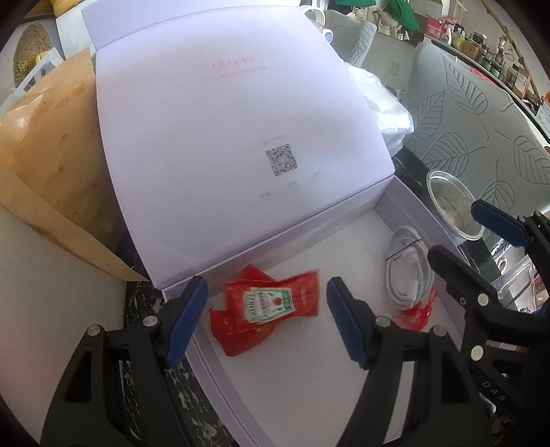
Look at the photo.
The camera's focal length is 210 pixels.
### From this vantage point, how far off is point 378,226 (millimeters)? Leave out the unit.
206

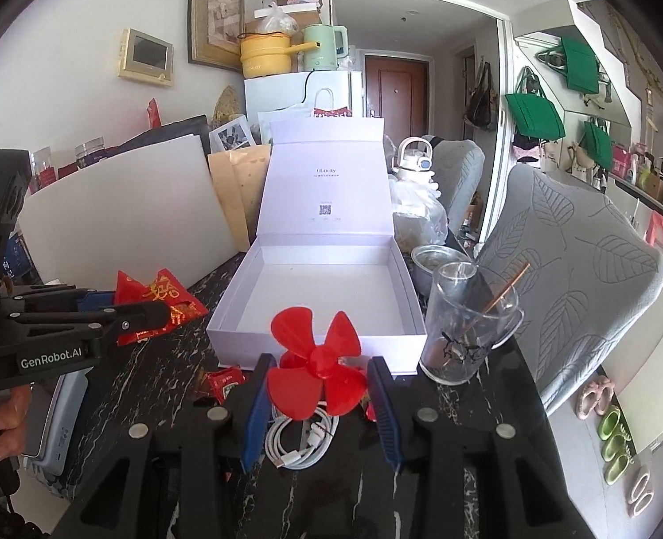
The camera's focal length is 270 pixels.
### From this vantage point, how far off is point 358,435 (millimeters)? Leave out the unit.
214

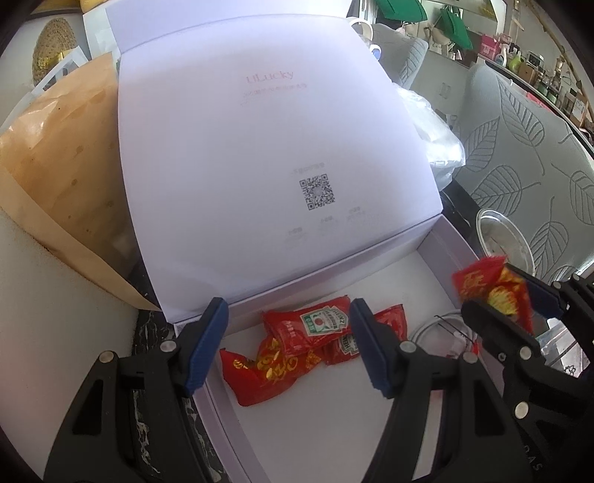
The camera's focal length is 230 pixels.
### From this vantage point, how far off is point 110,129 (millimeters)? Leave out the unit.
115

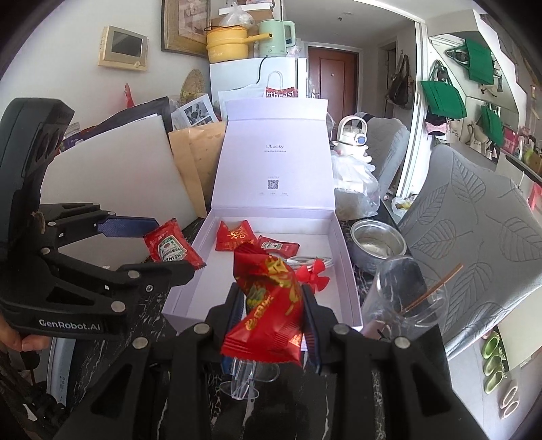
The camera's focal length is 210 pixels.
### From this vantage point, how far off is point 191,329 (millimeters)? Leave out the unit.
75

